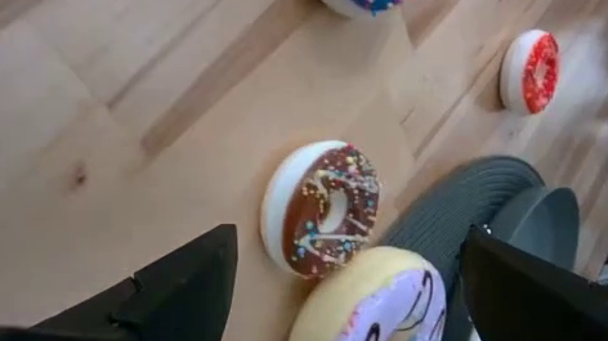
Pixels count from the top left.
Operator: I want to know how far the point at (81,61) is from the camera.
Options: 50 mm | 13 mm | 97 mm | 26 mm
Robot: 97 mm
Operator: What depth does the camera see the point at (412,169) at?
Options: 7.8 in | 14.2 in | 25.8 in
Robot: 7.8 in
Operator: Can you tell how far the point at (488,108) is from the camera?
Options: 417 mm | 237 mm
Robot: 237 mm
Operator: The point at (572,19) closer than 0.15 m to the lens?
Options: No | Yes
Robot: No
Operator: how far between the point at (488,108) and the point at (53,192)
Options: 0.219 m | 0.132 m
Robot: 0.219 m
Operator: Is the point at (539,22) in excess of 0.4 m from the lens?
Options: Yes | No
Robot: No
